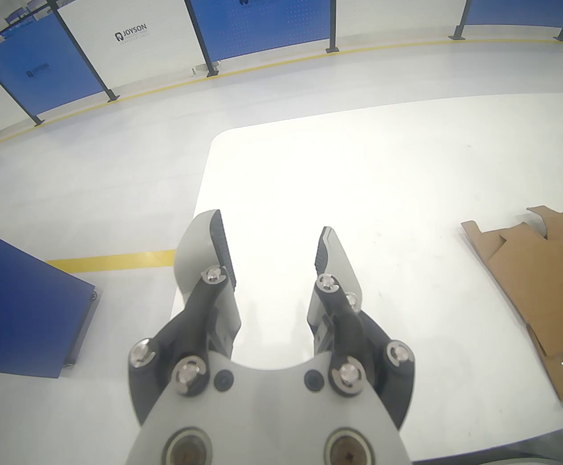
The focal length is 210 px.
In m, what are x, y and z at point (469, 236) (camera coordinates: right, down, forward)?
(0.259, 0.006, 0.291)

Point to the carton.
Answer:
(527,274)

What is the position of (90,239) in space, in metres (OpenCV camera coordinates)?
(-1.251, 0.047, 1.299)

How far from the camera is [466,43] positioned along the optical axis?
7.448 feet

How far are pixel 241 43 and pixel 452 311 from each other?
10.701 ft

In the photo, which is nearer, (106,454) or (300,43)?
(106,454)

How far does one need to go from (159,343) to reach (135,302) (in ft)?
3.977

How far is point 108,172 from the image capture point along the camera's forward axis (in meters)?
1.729

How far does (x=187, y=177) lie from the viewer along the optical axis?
151.6cm

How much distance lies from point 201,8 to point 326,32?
1.388 meters

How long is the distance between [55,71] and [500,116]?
4435 millimetres

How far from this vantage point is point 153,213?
134.7 cm

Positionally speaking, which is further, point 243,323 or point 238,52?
point 238,52

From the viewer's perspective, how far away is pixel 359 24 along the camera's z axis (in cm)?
227.9

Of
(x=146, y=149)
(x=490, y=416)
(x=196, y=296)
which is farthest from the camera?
(x=146, y=149)

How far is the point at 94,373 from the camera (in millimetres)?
856

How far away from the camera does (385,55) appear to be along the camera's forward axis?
7.389 feet

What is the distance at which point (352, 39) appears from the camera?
7.910 feet
